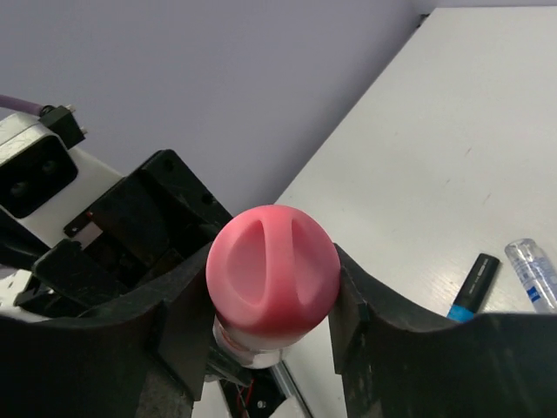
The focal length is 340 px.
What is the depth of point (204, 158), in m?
0.699
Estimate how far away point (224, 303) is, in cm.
10.2
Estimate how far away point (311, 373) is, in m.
0.505
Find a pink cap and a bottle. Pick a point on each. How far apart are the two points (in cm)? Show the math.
Pink cap: pixel (273, 263), depth ≈ 10.1 cm
Bottle: pixel (533, 266), depth ≈ 35.9 cm
Offset in the image plane ≈ 27.1 cm
Depth offset = 35.9 - 10.1 = 25.8 cm
Distance = √(offset in the image plane² + depth offset²) = √(27.1² + 25.8²) = 37.4 cm
